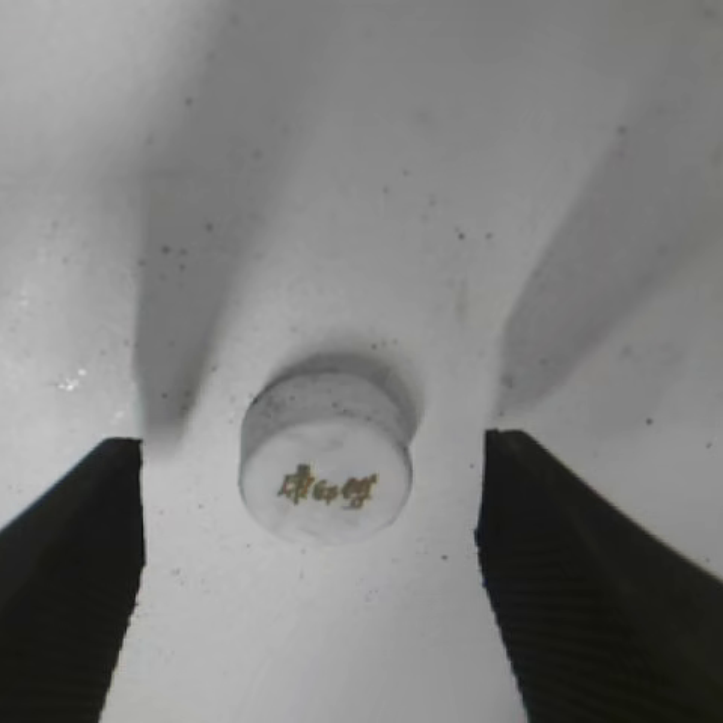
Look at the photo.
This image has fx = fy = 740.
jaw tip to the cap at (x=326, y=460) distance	0.008m
